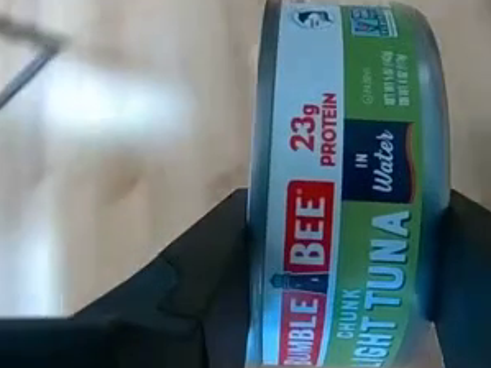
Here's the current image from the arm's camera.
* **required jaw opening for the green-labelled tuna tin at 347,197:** 3.2 cm
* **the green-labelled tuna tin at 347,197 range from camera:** 8.4 cm
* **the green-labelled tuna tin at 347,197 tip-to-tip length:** 6.7 cm
